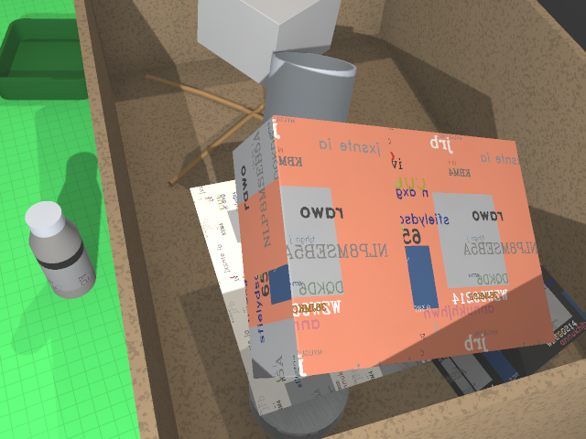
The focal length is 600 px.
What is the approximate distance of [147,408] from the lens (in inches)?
11.78

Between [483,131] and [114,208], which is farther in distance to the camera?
[483,131]

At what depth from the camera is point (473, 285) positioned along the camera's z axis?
0.41 metres

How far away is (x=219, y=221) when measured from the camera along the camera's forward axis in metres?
0.53

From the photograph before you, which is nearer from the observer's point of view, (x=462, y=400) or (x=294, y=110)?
(x=462, y=400)

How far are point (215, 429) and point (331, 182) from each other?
261 mm

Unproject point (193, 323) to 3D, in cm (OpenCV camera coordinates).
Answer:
(-9.5, 9.9, 56.8)

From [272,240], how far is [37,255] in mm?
270

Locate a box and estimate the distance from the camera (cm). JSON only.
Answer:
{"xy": [383, 247], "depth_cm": 37.7}

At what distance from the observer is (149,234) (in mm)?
629

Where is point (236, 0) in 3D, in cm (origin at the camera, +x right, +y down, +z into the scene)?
(-5.3, -20.6, 55.9)

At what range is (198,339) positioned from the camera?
0.56 metres

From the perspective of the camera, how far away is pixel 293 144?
0.36 m

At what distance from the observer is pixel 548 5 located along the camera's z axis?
1.03 metres

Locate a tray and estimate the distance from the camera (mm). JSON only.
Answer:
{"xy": [42, 58], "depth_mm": 795}

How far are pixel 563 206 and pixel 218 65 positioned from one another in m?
0.47

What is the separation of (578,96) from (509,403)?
0.30 m

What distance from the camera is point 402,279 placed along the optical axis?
1.241 ft
